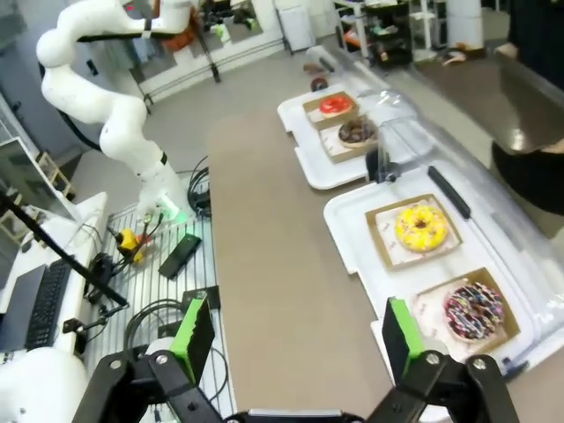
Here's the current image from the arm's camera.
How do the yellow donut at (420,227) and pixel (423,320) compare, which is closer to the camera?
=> pixel (423,320)
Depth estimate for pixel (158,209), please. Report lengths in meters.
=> 0.98 m
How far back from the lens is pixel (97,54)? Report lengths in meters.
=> 2.99 m
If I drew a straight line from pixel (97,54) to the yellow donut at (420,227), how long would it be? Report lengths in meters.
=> 3.98 m
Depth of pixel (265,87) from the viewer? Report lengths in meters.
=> 3.16 m
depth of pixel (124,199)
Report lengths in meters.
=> 2.60 m
